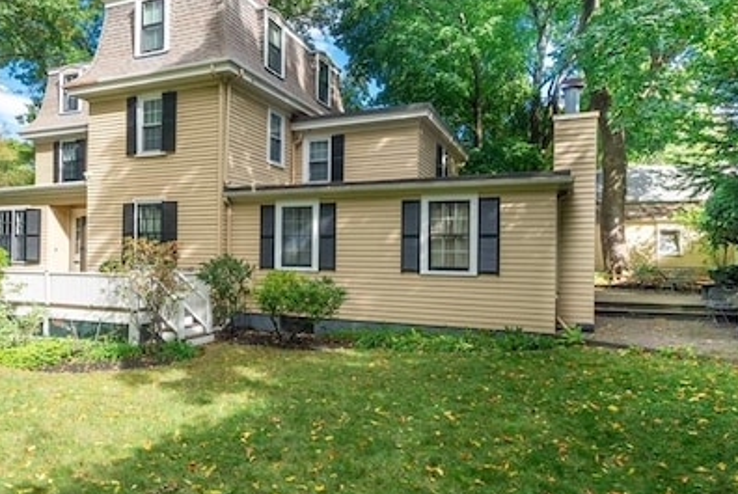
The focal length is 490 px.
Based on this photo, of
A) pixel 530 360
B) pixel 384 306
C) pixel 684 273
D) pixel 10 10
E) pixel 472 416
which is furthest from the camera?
pixel 684 273

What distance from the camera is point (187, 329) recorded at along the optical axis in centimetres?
964

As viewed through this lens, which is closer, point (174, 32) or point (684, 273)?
point (174, 32)

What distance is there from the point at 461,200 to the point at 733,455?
616 centimetres

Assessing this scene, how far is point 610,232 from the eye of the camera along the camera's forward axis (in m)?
21.1

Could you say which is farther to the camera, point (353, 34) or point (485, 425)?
point (353, 34)

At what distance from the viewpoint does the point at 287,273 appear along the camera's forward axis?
1003cm

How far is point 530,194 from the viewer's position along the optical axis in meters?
10.0

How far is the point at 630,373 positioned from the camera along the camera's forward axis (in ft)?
26.2

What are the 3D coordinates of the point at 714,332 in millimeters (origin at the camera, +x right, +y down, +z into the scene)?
(7407, 1809, 11848)

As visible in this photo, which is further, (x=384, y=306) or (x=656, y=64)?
(x=656, y=64)

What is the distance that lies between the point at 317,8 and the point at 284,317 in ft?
57.6

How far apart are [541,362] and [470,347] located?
52.6 inches

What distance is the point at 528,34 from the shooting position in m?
19.7

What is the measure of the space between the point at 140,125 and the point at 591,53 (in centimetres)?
1373

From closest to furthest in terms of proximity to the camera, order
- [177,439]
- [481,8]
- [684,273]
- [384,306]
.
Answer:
[177,439]
[384,306]
[481,8]
[684,273]

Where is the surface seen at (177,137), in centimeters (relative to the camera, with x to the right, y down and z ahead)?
(-480, -276, 1166)

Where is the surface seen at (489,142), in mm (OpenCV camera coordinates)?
(4793, -4349, 20724)

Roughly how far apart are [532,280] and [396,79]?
1348 centimetres

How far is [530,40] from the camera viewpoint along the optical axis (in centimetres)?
1977

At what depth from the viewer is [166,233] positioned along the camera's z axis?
11.8 m

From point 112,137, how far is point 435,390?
1058 cm

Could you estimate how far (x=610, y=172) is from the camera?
2069 centimetres
